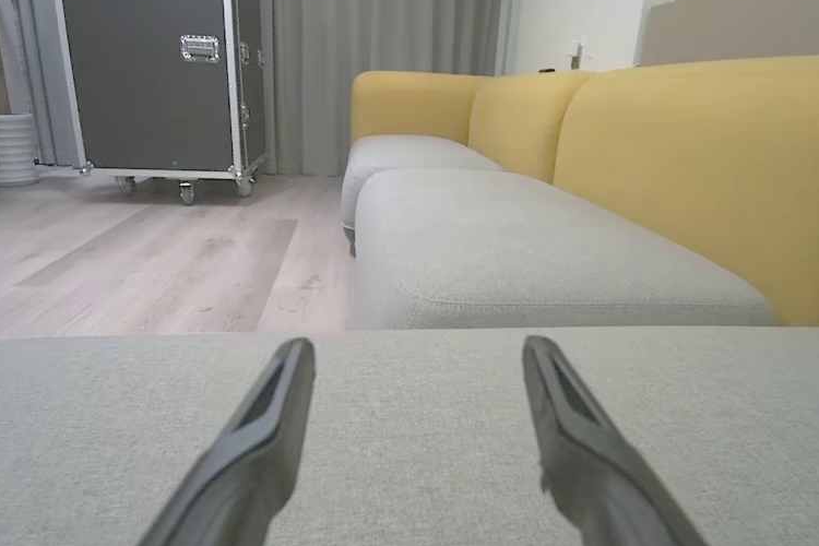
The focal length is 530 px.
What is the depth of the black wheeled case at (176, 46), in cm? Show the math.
Real span: about 72.8 cm
Edges: (69, 51), (245, 44)
Span in the image = sqrt((245 - 69)^2 + (51 - 44)^2) = 176 px
Depth = focal length * real span / span in the image = 530 * 72.8 / 176 = 219.2 cm
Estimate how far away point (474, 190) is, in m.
1.186
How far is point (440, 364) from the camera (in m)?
0.397
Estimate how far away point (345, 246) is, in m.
2.016
